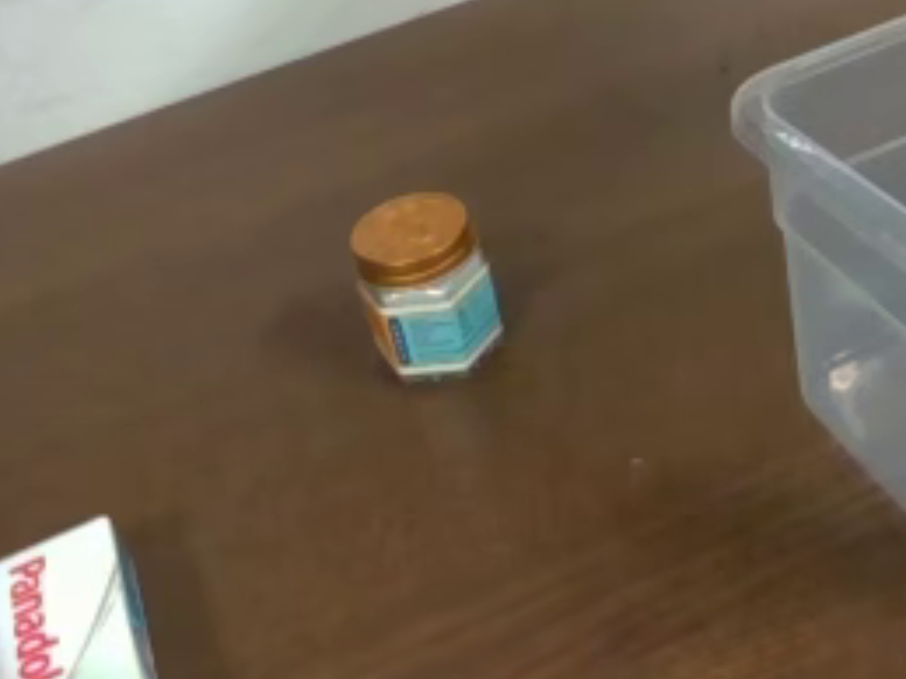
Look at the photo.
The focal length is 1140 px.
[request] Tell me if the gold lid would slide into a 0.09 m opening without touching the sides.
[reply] yes
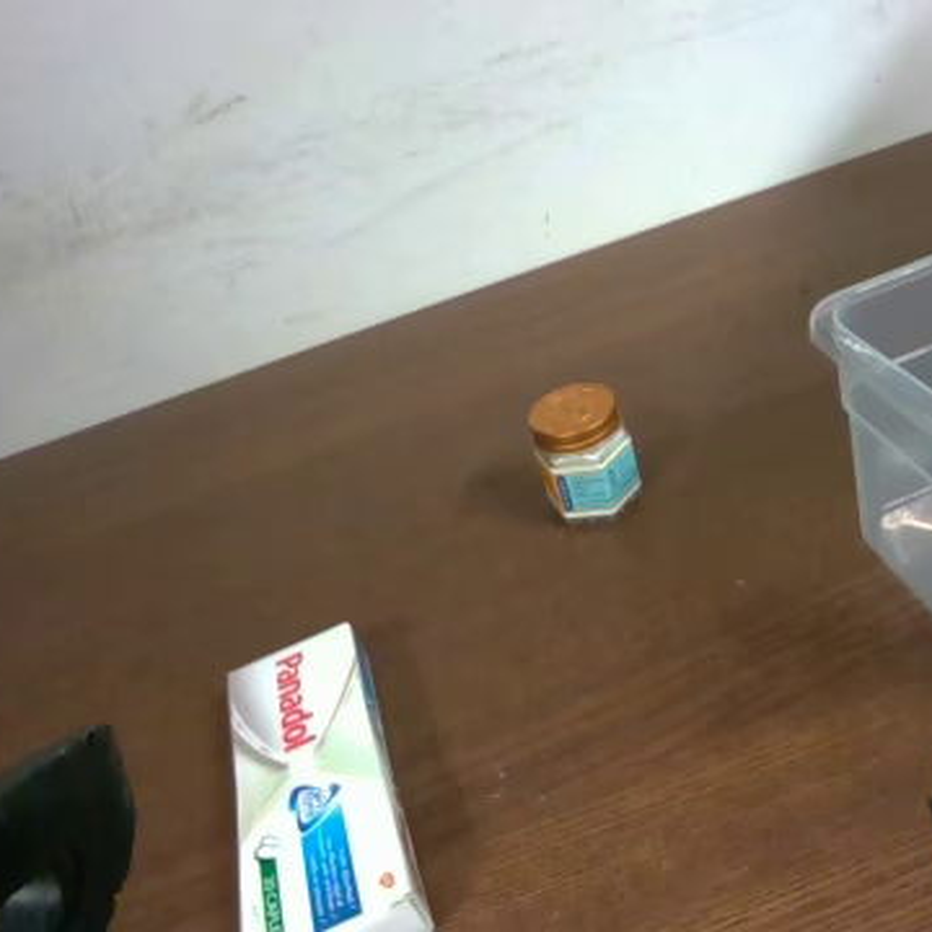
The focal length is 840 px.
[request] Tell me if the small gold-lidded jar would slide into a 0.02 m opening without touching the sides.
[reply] no
